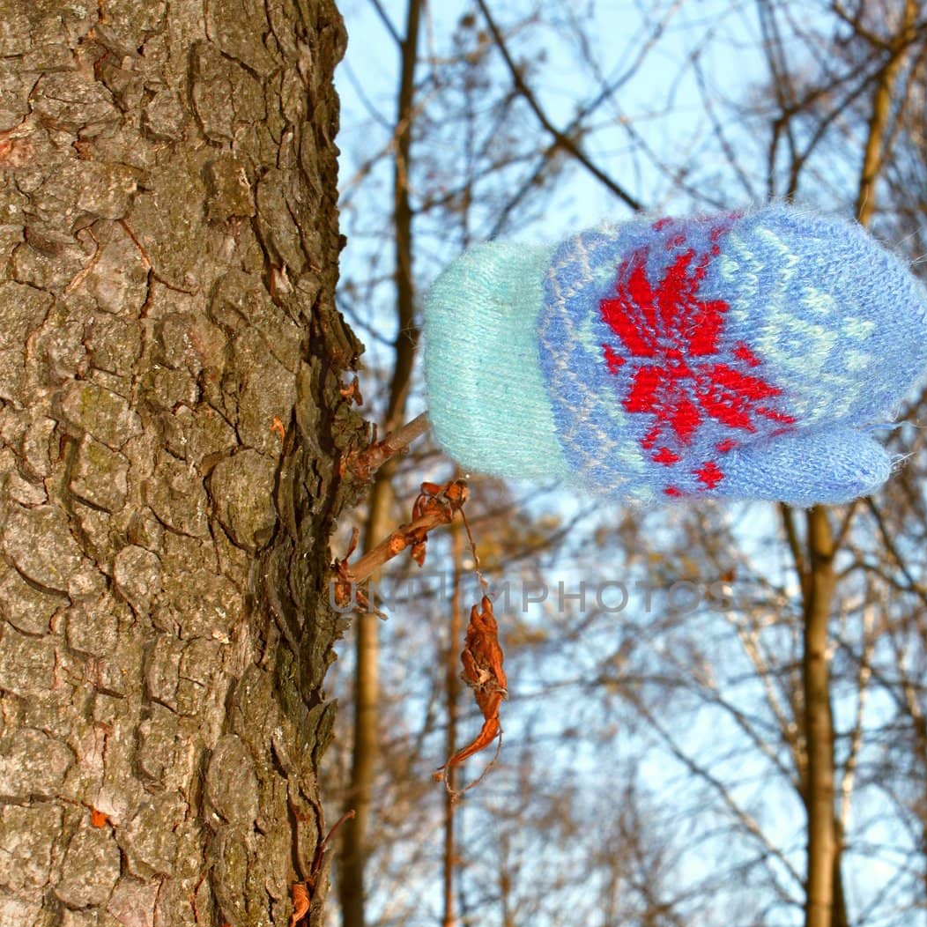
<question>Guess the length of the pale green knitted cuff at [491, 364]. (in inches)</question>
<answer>Roughly 3.7 in.</answer>
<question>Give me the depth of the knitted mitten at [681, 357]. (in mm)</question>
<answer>Roughly 652 mm.</answer>
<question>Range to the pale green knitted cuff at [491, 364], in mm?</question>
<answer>Roughly 690 mm.</answer>
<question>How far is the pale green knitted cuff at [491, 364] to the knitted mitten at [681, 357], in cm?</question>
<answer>Roughly 8.3 cm.</answer>
